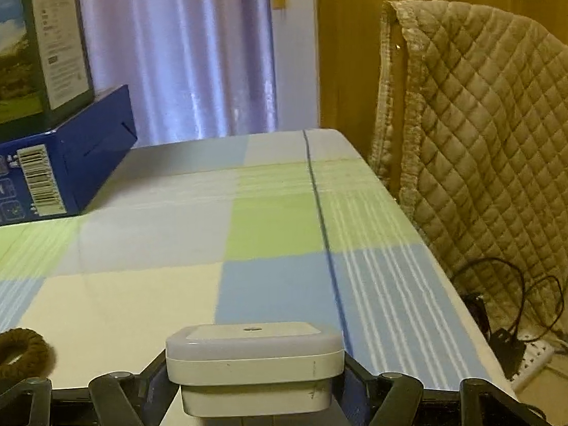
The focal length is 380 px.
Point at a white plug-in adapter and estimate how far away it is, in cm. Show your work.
Pixel: (253, 370)
Opposite edges: (167, 373), (344, 364)
Span in pixels = √((344 − 167)² + (373 − 364)²) = 177 px
Actual span ≈ 5.4 cm
Distance = focal length × actual span / span in pixels = 380 × 5.4 / 177 = 11.6 cm
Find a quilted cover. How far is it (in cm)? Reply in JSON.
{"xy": [490, 143], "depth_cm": 42.9}
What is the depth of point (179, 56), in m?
1.14
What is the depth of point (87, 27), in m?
1.05
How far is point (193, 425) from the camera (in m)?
0.17
